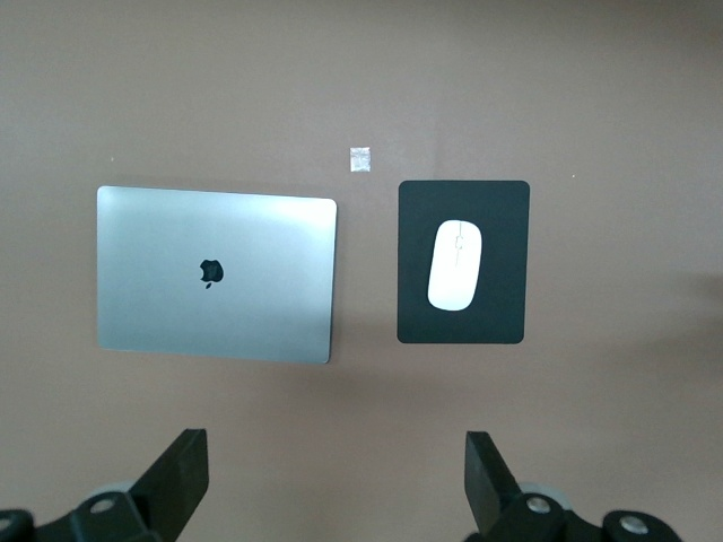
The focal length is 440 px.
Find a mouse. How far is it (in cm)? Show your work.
Location: (458, 242)
Edges: (448, 309), (462, 220)
Size in the image = √((462 - 448)² + (309 - 220)²) = 90 px
Physical size ≈ 11.4 cm
Depth = focal length × physical size / size in the image = 440 × 11.4 / 90 = 55.7 cm
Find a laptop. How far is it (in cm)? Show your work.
Location: (209, 273)
Edges: (97, 267), (332, 281)
Size in the image = √((332 - 97)² + (281 - 267)²) = 235 px
Physical size ≈ 30.3 cm
Depth = focal length × physical size / size in the image = 440 × 30.3 / 235 = 56.7 cm
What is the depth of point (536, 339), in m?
0.563
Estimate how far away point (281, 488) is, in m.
0.593
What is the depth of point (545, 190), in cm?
54.3
